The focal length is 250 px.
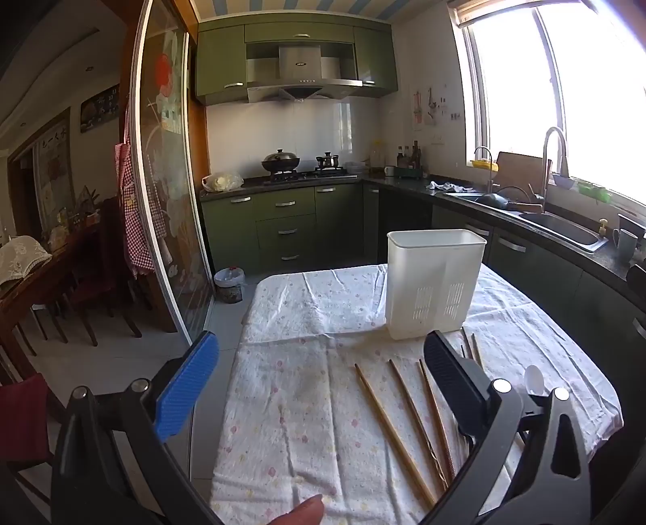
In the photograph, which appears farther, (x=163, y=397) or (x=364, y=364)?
(x=364, y=364)

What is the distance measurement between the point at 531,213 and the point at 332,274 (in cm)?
93.4

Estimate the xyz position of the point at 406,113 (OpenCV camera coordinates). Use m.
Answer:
(0.792, -1.395, 1.888)

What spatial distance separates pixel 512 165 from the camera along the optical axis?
3.397 ft

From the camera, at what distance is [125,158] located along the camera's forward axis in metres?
0.91

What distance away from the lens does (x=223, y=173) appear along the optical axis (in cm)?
176.8

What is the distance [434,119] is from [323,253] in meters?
1.49

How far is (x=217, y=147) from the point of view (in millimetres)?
2022

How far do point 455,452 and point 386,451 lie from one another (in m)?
0.08

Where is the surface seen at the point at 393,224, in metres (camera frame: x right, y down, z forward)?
(0.476, -0.264, 1.569)

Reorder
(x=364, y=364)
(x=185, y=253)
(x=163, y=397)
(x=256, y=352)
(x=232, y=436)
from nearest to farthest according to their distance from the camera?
(x=163, y=397) → (x=232, y=436) → (x=364, y=364) → (x=256, y=352) → (x=185, y=253)

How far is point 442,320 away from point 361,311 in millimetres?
149

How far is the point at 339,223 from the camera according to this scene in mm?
2031

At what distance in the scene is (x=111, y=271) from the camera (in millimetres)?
1192

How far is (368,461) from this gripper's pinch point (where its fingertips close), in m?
0.19

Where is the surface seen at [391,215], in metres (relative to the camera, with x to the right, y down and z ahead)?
(0.465, -0.326, 1.574)

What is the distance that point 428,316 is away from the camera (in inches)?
13.67

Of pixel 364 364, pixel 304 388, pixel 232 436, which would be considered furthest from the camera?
pixel 364 364

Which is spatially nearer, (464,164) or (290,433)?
(290,433)

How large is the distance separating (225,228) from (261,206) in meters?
0.33

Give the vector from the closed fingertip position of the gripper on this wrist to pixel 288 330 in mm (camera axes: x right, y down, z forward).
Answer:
(-55, 77, 279)

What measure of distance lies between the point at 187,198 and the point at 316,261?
117.3 cm

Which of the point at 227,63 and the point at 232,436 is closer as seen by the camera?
the point at 232,436

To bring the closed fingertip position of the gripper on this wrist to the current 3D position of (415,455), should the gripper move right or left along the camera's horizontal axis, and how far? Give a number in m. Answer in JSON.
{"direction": "right", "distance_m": 0.100}

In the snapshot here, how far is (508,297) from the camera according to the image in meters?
0.43

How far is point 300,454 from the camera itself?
20.7 centimetres

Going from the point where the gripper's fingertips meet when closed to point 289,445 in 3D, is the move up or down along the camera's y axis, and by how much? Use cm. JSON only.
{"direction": "down", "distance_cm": 16.3}
